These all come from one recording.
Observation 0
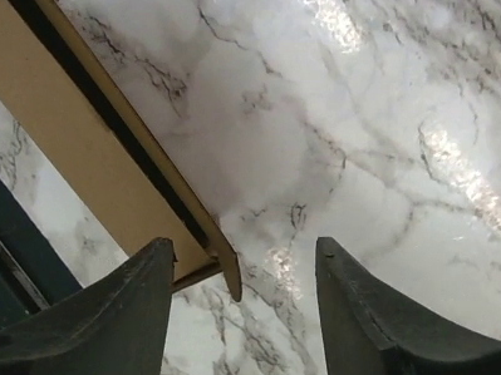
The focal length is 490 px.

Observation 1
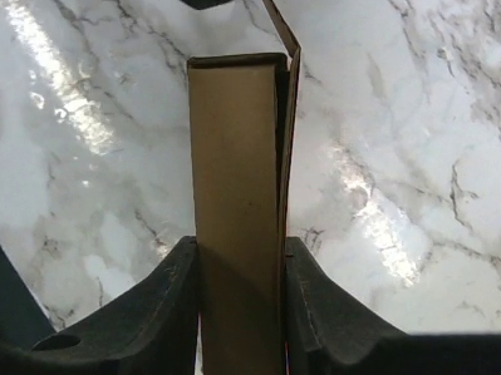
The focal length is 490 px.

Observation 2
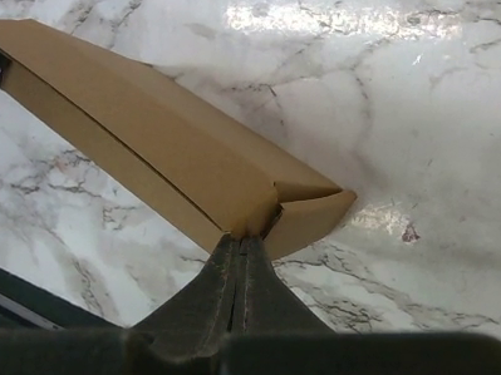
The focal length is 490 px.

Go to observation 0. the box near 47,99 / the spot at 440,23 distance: 17.7 centimetres
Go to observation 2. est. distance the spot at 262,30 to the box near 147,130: 9.3 centimetres
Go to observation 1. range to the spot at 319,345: 7.0 centimetres
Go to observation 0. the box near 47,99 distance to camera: 16.5 centimetres
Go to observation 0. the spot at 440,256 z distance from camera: 24.3 centimetres
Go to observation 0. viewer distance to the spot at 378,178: 24.3 centimetres
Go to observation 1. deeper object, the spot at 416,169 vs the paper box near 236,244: the spot at 416,169
